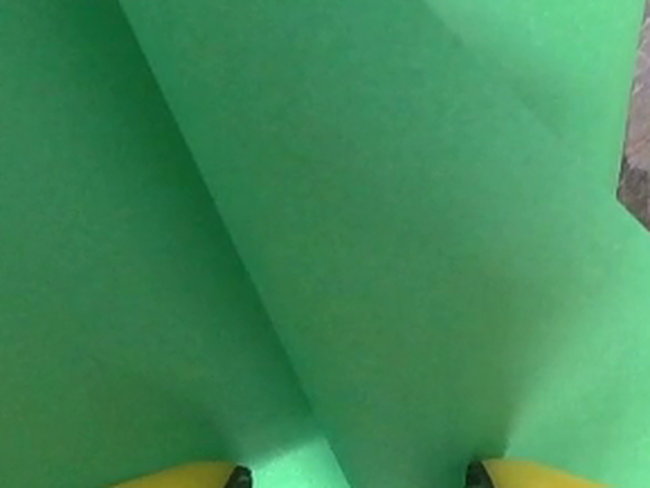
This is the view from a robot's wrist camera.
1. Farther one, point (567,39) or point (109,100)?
point (567,39)
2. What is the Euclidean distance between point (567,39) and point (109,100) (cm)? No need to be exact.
6 cm or so.
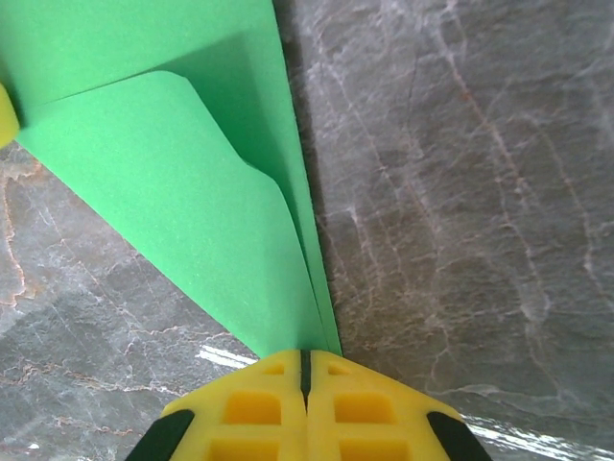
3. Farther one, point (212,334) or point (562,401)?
point (212,334)
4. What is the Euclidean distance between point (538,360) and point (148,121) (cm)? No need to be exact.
9 cm or so.
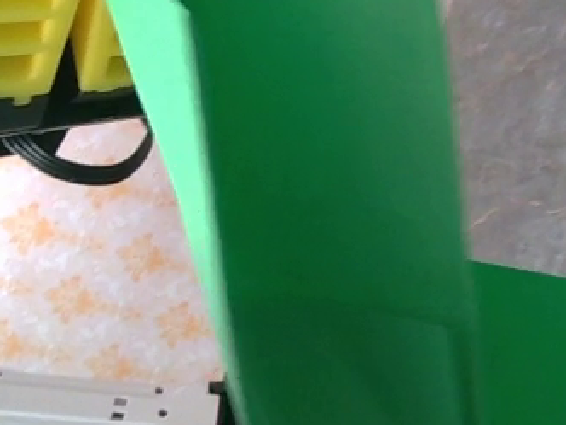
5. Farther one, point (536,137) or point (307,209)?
point (536,137)
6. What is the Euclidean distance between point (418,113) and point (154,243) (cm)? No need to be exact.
70 cm or so.
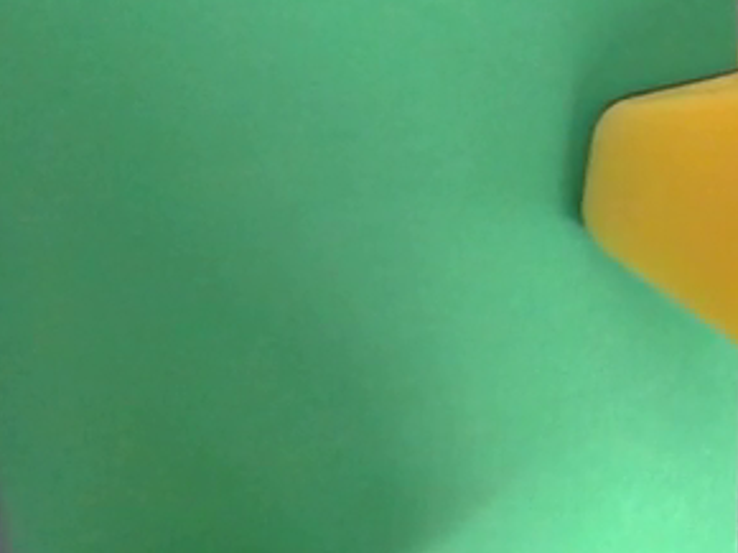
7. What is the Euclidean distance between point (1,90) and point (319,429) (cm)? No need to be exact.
5 cm or so.
